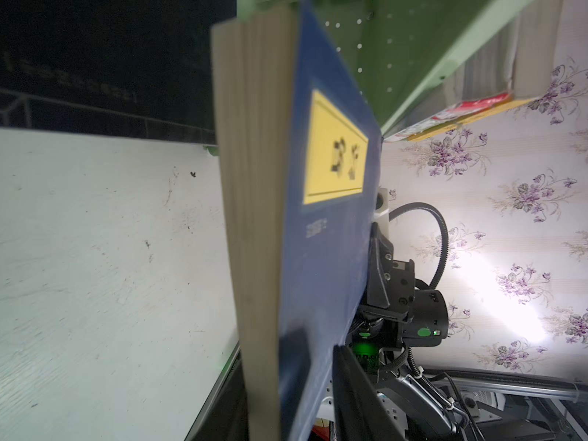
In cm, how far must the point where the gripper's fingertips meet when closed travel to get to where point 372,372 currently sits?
30.9

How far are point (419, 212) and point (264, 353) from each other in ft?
2.252

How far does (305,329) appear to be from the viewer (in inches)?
3.24

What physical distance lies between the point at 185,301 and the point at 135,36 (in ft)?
1.051

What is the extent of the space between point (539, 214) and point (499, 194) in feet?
0.348

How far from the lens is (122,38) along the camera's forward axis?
0.112 m

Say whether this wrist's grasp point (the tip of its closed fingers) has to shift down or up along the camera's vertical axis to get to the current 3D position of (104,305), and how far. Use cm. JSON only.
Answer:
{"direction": "down", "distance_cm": 2.8}

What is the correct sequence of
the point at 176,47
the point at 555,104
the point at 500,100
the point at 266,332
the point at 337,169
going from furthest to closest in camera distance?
the point at 555,104, the point at 176,47, the point at 500,100, the point at 337,169, the point at 266,332

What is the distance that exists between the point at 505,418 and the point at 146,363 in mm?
876

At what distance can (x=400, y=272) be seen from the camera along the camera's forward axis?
283 millimetres

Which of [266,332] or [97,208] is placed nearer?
[266,332]

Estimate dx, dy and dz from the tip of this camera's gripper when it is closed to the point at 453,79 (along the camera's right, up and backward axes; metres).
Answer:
(0.077, 0.114, -0.024)

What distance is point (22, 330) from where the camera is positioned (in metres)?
0.184

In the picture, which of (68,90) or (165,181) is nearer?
(68,90)

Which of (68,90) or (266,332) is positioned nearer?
(266,332)

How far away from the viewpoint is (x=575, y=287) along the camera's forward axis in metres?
0.630

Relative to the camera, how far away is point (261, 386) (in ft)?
0.222

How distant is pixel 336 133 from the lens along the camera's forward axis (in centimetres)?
8.0

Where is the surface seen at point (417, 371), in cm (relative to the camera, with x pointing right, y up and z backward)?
(19.9, -22.7, -39.7)

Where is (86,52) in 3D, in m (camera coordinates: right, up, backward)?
(-0.081, 0.061, -0.097)

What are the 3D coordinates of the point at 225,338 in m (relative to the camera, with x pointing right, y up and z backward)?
(-0.129, -0.209, -0.474)

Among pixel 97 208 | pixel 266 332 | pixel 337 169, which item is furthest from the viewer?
pixel 97 208

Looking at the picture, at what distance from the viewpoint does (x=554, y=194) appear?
1.918ft

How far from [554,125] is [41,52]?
832 millimetres

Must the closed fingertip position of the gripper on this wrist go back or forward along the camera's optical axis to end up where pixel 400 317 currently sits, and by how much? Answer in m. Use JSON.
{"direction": "forward", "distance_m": 0.167}

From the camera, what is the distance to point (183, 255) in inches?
14.22

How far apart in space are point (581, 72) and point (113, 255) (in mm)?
896
